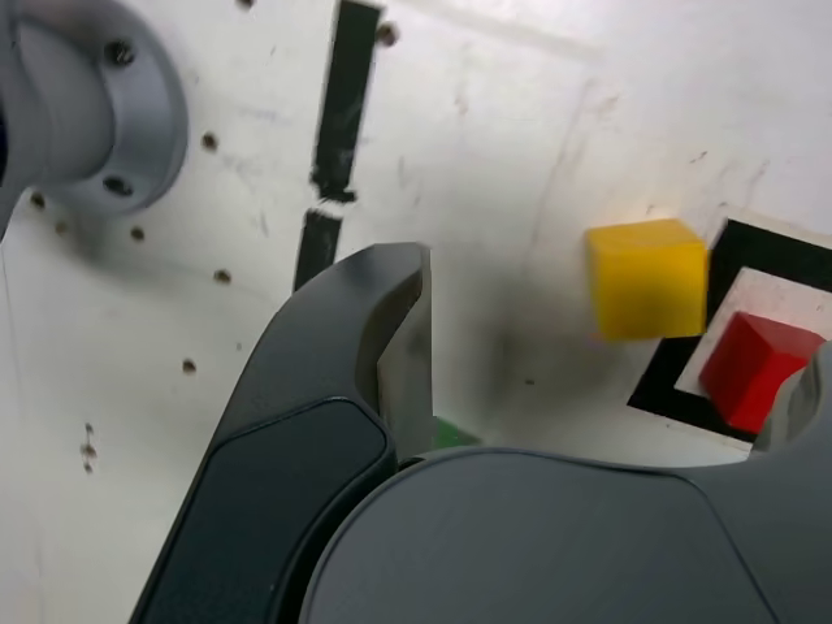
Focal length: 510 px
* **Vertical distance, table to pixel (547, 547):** 197 millimetres
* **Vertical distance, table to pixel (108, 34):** 20 millimetres
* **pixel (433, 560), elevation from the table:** 200 millimetres
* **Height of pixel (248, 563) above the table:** 200 millimetres
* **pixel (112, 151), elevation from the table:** 22 millimetres
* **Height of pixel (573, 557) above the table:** 198 millimetres
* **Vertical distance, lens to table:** 239 millimetres
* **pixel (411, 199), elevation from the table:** 0 millimetres
